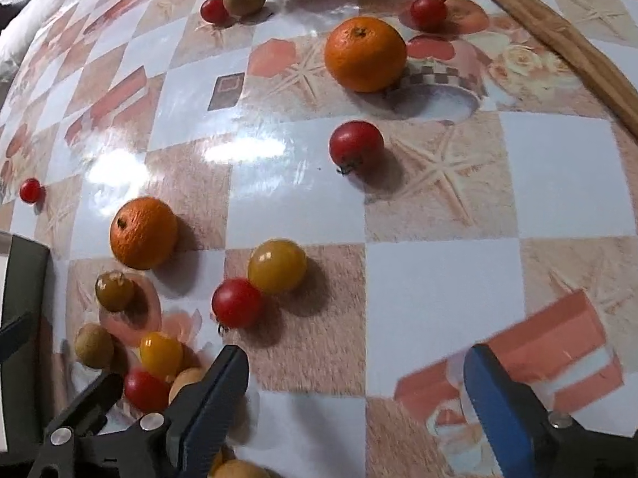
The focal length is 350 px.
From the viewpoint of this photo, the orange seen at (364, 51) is 13.0 cm away.
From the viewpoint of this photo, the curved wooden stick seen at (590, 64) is 13.0 cm away.
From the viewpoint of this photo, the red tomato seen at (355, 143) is 13.3 cm away.
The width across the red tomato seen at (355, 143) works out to 2.2 cm.
